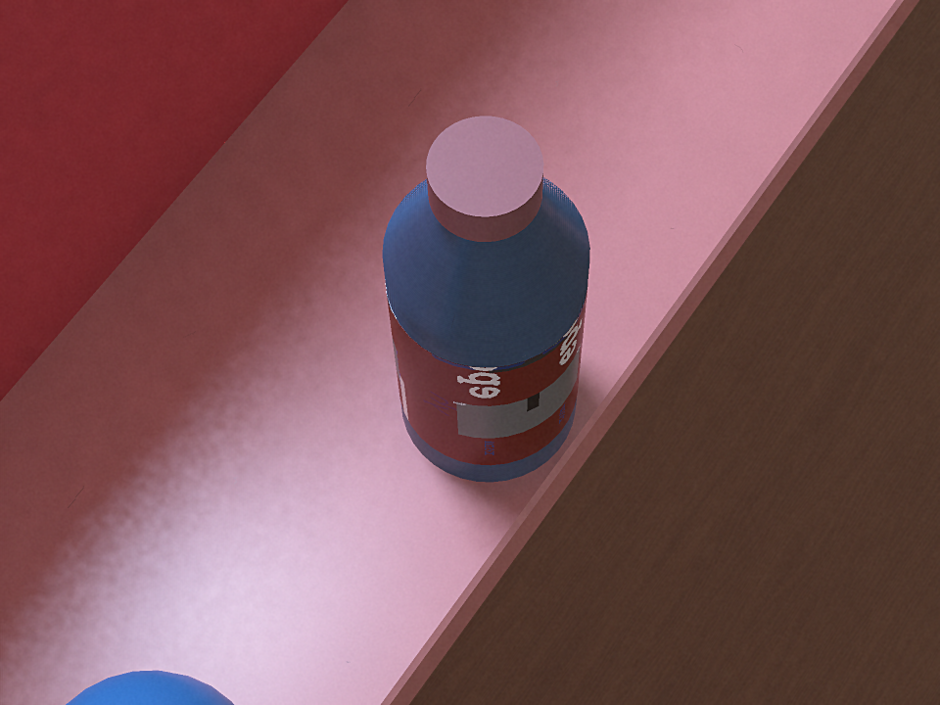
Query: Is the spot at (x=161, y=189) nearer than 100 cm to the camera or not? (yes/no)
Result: yes
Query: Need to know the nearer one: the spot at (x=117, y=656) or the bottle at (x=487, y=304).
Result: the bottle at (x=487, y=304)
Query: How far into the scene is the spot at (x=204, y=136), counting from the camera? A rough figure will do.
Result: 61 cm
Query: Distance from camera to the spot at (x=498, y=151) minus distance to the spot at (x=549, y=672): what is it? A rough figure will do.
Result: -91 cm
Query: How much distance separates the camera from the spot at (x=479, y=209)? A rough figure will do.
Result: 44 cm
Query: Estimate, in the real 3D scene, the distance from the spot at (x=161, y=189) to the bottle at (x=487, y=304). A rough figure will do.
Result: 18 cm
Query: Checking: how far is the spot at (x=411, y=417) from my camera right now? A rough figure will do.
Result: 55 cm
